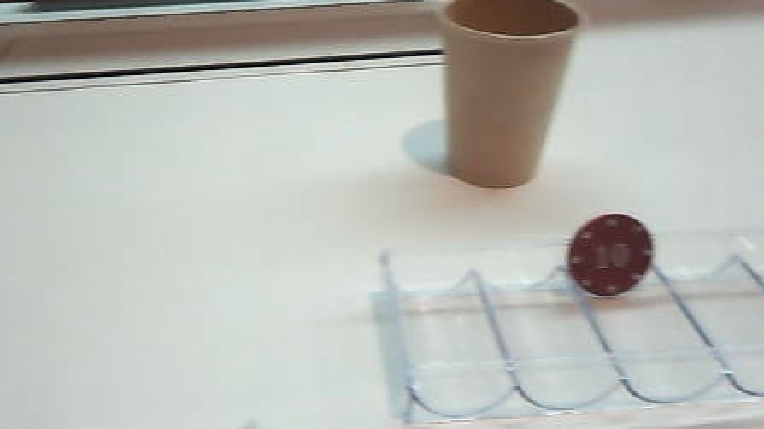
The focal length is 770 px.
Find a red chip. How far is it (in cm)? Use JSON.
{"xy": [609, 258], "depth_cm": 33.7}
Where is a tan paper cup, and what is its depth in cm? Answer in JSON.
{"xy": [506, 38], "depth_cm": 38.2}
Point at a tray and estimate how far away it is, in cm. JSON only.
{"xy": [737, 318], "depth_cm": 33.0}
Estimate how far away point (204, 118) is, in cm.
51.8
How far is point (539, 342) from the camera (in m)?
0.32
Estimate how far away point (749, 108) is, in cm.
50.9
